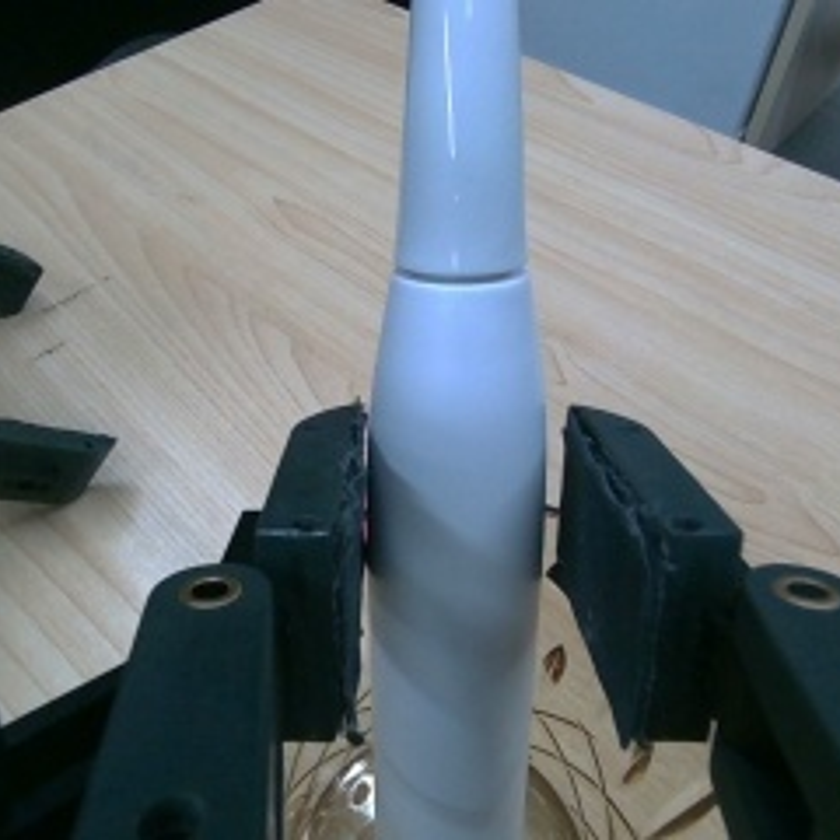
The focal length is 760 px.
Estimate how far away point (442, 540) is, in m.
0.09
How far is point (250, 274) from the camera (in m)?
0.31
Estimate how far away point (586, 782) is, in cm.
18.5
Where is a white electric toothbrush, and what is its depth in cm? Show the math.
Position in the image: (456, 393)
Edge pixels: (372, 418), (543, 421)
Size in the image = √((543 - 372)² + (421 - 418)²) = 171 px
Real size ≈ 2.0 cm
Distance = focal length × real size / size in the image = 760 × 2.0 / 171 = 8.9 cm
